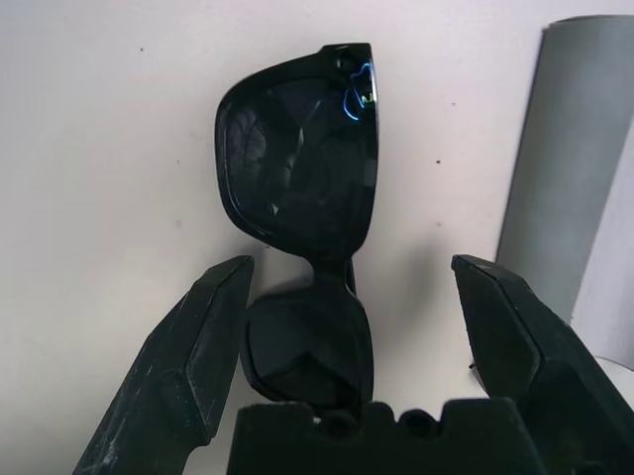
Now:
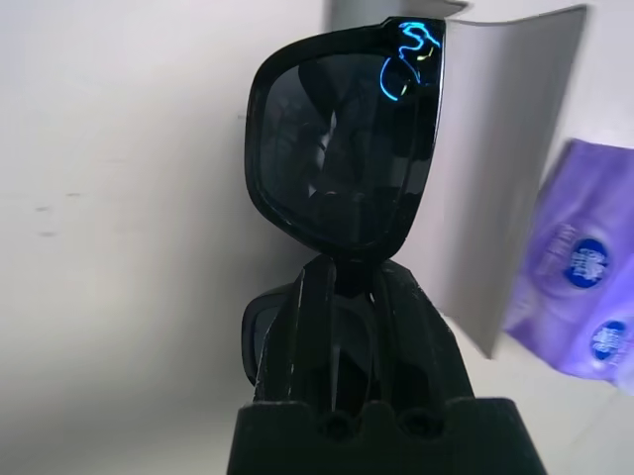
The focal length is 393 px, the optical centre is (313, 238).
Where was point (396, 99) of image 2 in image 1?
moved
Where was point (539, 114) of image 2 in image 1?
out of view
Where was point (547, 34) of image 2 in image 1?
out of view
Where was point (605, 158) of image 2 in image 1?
out of view
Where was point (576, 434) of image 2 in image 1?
out of view
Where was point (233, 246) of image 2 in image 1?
[409, 297]
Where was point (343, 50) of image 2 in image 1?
on the gripper
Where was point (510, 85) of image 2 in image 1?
out of view
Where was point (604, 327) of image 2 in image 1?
out of view
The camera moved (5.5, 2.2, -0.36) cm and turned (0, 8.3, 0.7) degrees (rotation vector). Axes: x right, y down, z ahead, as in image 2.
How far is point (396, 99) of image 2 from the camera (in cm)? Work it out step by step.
In image 1: it moved, so can't triangulate
Depth by eye ≈ 10.4 cm
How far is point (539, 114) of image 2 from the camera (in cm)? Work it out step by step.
In image 1: out of view, so can't triangulate
Depth by eye ≈ 16.0 cm
